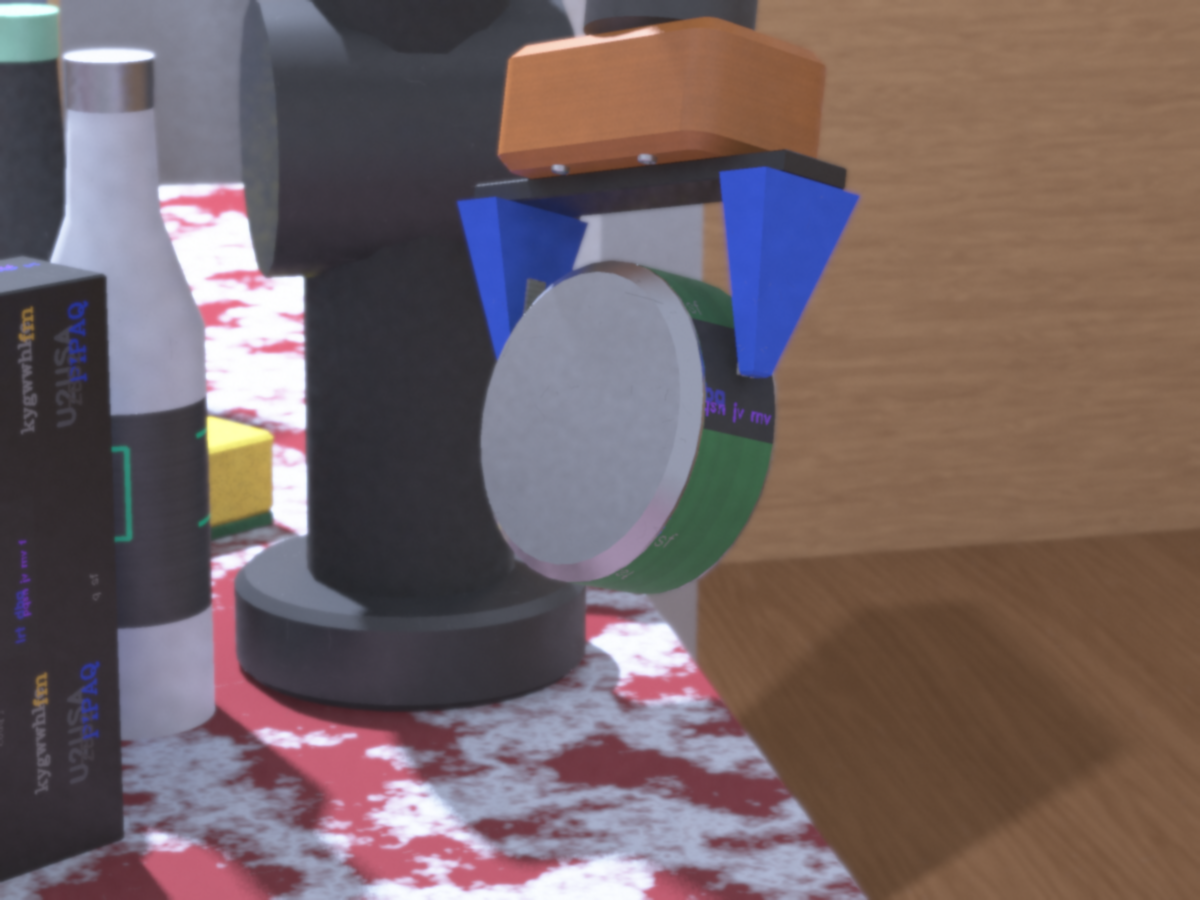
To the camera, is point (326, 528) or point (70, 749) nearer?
point (70, 749)

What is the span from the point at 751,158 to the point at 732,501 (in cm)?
8.7

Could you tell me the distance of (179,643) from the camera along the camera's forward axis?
43.43 inches

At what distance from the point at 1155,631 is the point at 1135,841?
2.410 feet

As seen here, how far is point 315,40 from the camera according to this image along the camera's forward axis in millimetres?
1095

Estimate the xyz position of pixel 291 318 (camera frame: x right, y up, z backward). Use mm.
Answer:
(-169, 72, -1760)

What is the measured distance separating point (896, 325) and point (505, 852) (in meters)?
3.364

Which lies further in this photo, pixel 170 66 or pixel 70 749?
pixel 170 66

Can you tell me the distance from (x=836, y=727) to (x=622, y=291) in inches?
114.75

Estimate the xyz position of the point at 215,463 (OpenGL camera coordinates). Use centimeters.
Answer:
(-15.9, -0.6, -133.1)

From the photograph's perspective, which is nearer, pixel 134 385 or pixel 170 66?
pixel 134 385

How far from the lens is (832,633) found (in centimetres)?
405.1

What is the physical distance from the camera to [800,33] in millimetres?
4191

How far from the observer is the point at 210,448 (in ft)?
4.362

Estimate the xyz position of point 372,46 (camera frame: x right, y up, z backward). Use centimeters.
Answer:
(-7.8, 13.8, -109.8)

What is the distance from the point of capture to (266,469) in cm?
135.4

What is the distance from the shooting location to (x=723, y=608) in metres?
4.149

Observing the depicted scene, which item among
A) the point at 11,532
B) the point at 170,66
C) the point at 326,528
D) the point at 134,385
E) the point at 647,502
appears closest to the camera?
the point at 647,502

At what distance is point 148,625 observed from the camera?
1095mm

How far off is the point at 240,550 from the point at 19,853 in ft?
1.167

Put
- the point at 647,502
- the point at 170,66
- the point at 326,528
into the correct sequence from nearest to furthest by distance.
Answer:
the point at 647,502, the point at 326,528, the point at 170,66

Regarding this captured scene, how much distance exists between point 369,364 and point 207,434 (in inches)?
2.49

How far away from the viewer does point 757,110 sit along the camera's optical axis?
2.697 feet
